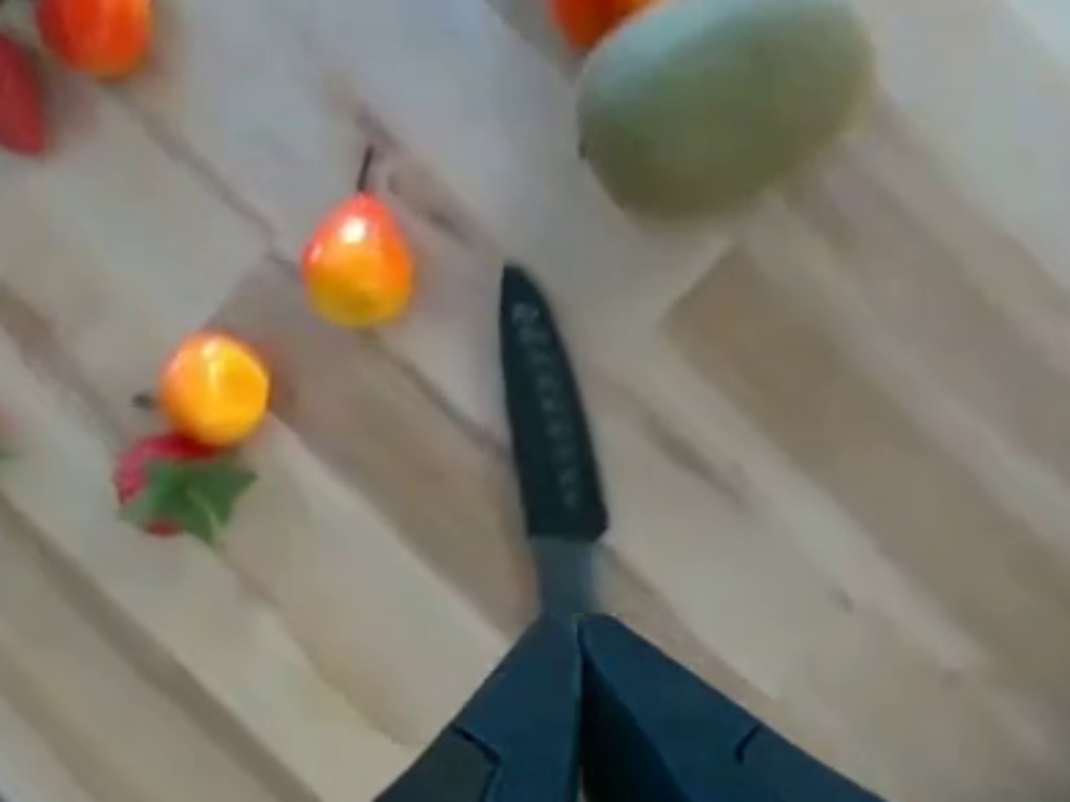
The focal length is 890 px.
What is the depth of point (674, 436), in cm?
25.9
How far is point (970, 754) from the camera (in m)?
0.265
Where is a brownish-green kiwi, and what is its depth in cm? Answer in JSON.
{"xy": [721, 99], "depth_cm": 19.4}
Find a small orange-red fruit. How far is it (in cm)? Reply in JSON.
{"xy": [354, 266], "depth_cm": 24.0}
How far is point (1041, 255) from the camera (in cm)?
23.3
